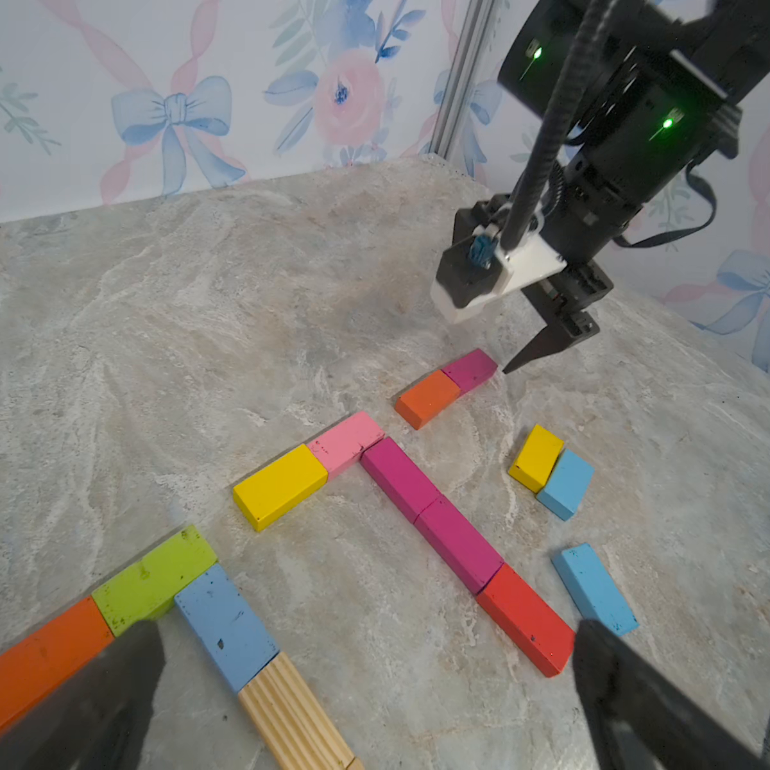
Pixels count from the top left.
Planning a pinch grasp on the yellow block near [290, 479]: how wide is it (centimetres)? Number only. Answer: 3.2
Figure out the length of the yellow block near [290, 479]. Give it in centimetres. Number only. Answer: 6.2
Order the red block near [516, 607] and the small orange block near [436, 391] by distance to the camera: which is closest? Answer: red block
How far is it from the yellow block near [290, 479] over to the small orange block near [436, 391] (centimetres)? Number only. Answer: 15.7
